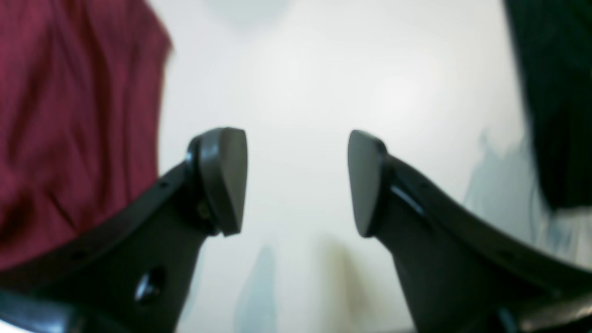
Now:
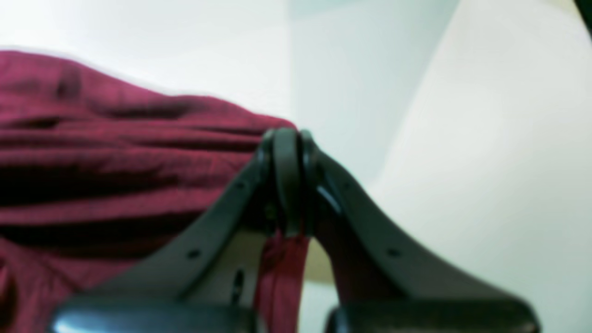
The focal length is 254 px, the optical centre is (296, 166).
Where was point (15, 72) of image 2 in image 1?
out of view
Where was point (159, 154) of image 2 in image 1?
out of view
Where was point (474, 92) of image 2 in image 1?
out of view
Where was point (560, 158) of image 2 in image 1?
[438, 24]
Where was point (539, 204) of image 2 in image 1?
[419, 55]
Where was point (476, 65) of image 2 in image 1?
out of view
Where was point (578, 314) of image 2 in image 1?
[440, 137]
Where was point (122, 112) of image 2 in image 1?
out of view
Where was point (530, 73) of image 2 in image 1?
out of view
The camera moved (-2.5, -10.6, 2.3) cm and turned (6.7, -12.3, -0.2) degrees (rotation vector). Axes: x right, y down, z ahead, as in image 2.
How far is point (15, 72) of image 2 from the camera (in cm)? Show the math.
Same point in image 1: out of view, so can't triangulate
Depth by eye ~ 17.6 cm
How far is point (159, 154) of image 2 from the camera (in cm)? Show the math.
Same point in image 1: out of view, so can't triangulate
Depth by eye ~ 16.3 cm
